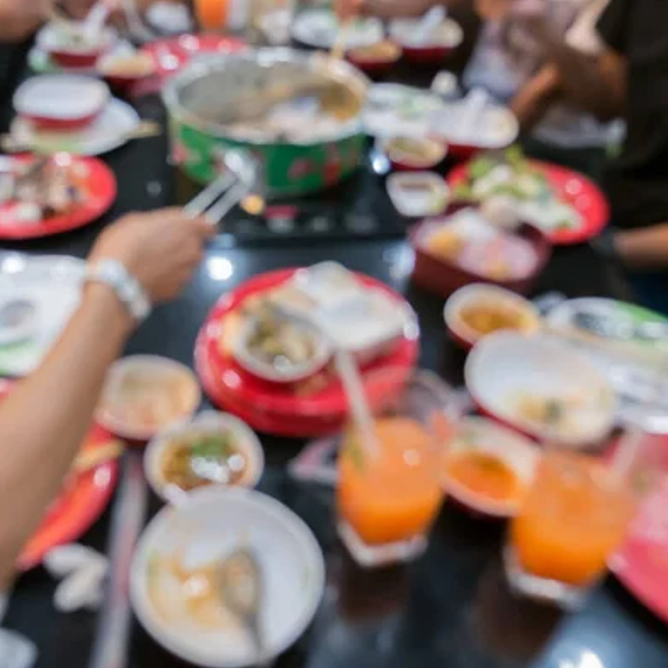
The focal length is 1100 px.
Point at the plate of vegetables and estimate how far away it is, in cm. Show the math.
Location: (534, 194)
Edges: (454, 169), (609, 218)
Apparent span = sqrt((609 - 454)^2 + (218 - 169)^2) = 163 px
True span ≈ 20.1 cm
Distance from the camera = focal length * true span / apparent span = 1100 * 20.1 / 163 = 135.6 cm
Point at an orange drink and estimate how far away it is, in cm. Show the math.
Location: (568, 526)
Edges: (537, 595), (597, 458)
Apparent span = sqrt((597 - 537)^2 + (595 - 458)^2) = 150 px
True span ≈ 11.7 cm
Distance from the camera = focal length * true span / apparent span = 1100 * 11.7 / 150 = 85.8 cm
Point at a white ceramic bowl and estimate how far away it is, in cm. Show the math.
Location: (216, 541)
Edges: (131, 570), (323, 575)
Apparent span = sqrt((323 - 131)^2 + (575 - 570)^2) = 192 px
True span ≈ 15.1 cm
Distance from the camera = focal length * true span / apparent span = 1100 * 15.1 / 192 = 86.5 cm
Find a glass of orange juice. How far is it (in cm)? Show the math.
Location: (395, 468)
Edges: (373, 565), (417, 373)
Apparent span = sqrt((417 - 373)^2 + (565 - 373)^2) = 197 px
True span ≈ 15.9 cm
Distance from the camera = focal length * true span / apparent span = 1100 * 15.9 / 197 = 88.8 cm
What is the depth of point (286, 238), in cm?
126.2
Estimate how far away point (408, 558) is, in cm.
89.7
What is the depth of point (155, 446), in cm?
94.7
